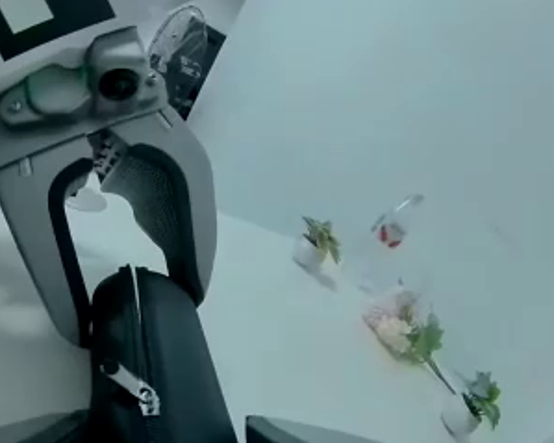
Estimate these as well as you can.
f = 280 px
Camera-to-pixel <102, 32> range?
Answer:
8.9 cm.
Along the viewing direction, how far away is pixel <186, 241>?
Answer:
14.8 cm.
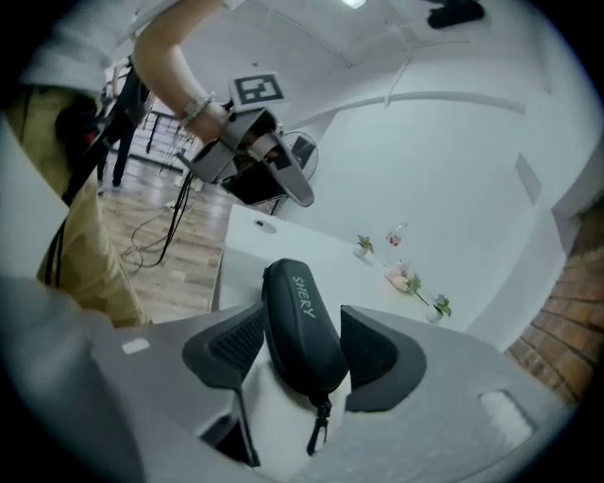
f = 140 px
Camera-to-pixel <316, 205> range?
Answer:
163.2 cm.
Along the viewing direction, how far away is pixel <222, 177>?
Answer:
14.6 cm.
